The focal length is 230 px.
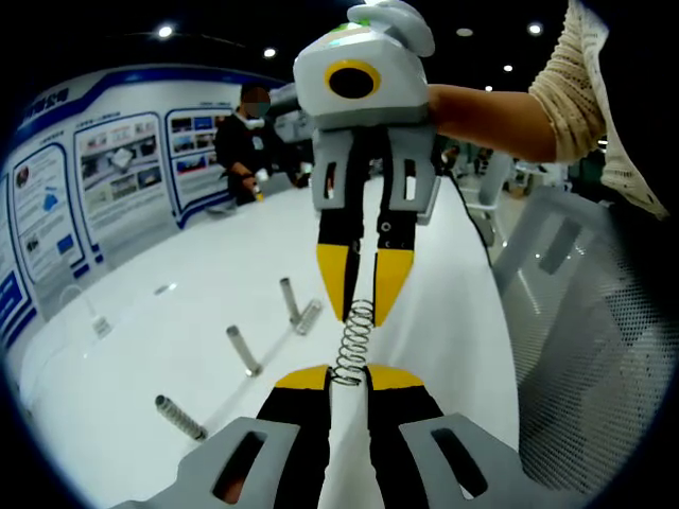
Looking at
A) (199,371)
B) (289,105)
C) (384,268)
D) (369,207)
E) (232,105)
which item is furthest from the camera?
(289,105)

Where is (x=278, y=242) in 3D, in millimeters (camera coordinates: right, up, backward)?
(-154, 43, -529)

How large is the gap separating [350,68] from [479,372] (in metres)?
0.24

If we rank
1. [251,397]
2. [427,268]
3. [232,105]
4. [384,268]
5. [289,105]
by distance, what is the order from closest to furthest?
[384,268]
[251,397]
[427,268]
[232,105]
[289,105]

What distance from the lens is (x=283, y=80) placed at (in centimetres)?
276.5

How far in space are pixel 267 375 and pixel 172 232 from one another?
42.23 inches

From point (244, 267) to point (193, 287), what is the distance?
0.370ft

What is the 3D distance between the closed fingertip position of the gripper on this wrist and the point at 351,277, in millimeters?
51

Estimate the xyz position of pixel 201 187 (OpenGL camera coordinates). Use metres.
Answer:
(-1.482, 0.765, -1.940)

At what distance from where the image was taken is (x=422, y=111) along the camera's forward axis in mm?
106

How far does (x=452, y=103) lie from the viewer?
154 millimetres

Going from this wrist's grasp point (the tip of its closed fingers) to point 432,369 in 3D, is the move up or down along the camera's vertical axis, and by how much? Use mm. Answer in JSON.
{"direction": "down", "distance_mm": 40}

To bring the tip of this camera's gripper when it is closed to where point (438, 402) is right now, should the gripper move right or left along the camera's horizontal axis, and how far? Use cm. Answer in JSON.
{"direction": "right", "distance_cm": 7.3}

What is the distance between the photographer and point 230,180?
1372 mm

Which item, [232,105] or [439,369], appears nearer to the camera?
[439,369]

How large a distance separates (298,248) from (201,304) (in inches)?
9.25

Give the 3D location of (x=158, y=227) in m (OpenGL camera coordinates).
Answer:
(-0.881, 0.156, -0.808)

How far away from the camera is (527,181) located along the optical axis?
3.28 m

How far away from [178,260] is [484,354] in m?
0.70

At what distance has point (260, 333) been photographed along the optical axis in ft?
0.80

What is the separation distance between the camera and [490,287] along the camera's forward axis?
10.30 inches

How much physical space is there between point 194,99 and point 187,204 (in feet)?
3.93

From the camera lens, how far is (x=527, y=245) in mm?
239

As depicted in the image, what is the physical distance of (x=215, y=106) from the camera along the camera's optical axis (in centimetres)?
184.4

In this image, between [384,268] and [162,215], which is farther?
[162,215]

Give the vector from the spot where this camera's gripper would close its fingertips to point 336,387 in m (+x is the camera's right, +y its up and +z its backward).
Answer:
(-0.008, -0.051, -0.057)

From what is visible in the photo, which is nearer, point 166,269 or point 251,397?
point 251,397
